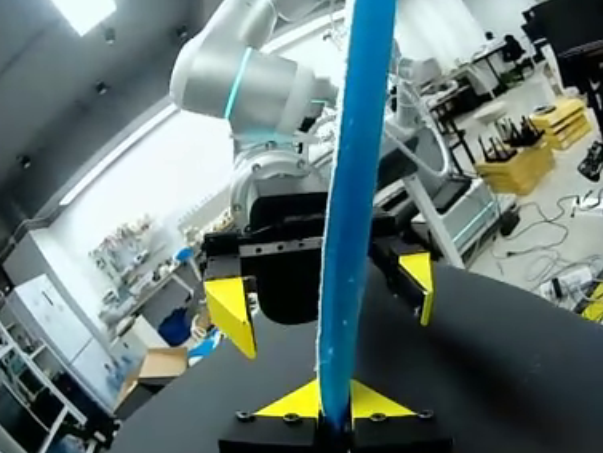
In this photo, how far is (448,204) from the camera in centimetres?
162.0

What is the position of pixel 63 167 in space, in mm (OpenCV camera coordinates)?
(-3294, -891, 3770)

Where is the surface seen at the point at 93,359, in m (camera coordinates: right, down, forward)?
(-2.664, 1.560, 3.424)

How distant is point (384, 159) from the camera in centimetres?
128.1

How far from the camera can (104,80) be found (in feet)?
11.574

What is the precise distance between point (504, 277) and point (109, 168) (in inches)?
192.41

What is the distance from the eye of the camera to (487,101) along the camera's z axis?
15.978 feet

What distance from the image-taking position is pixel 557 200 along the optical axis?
59.25 inches

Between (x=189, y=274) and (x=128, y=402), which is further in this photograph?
(x=189, y=274)

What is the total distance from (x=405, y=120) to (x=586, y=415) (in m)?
1.829

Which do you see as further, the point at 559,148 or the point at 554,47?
the point at 559,148

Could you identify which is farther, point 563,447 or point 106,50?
point 106,50

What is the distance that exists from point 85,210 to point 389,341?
5.171m

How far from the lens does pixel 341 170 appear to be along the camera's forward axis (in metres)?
0.067

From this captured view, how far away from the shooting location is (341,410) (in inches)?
3.36

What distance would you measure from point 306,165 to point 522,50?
6678 mm

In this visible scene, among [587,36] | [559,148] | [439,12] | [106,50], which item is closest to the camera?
[587,36]

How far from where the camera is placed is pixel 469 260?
1.635 m

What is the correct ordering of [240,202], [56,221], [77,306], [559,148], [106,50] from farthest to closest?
[56,221] > [77,306] > [106,50] > [559,148] > [240,202]

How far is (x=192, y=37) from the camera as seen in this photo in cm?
392.0

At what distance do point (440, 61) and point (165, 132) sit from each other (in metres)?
4.416

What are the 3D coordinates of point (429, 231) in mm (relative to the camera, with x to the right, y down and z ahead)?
(649, 17, 1639)

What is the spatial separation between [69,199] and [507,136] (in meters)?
5.123
